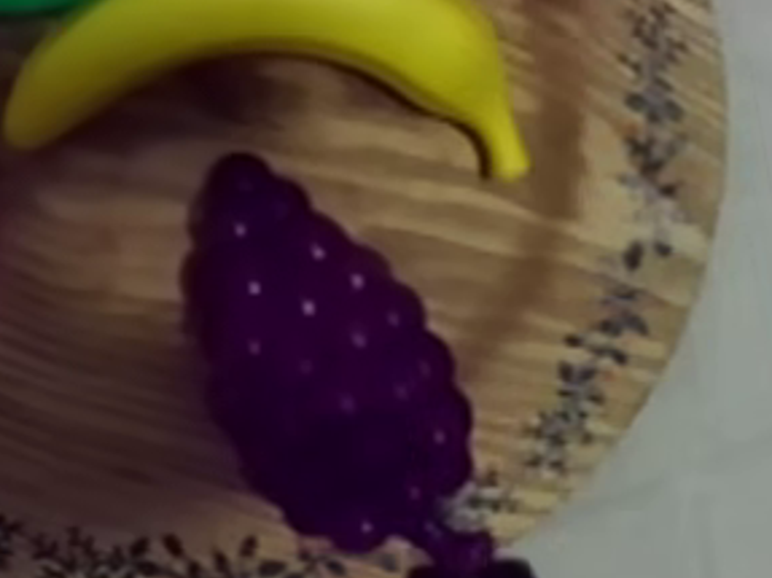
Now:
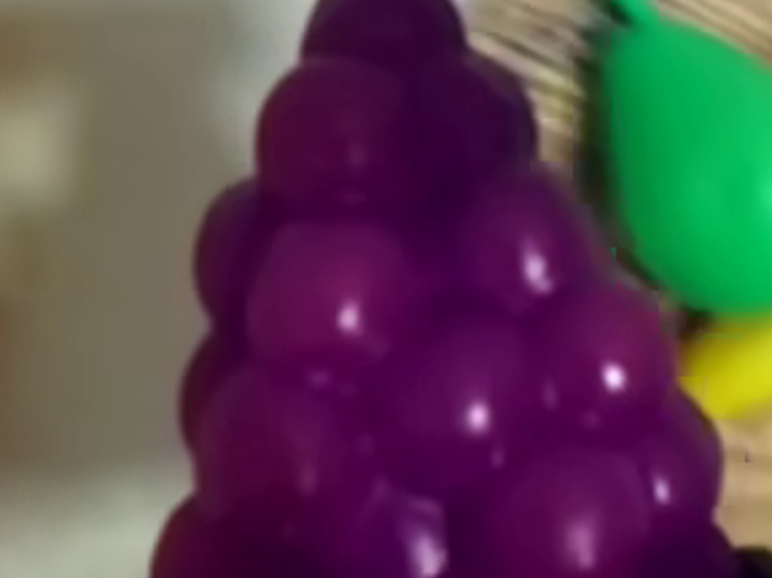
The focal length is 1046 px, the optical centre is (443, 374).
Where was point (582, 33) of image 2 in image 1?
out of view
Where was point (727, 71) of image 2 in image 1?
out of view
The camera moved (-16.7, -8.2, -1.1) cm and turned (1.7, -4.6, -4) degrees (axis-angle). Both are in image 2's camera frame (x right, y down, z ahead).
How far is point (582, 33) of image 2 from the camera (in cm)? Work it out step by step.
Match in image 1: out of view, so can't triangulate
Depth by eye ≈ 29.1 cm
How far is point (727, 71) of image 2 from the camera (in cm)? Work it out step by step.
Match in image 1: out of view, so can't triangulate
Depth by eye ≈ 25.9 cm
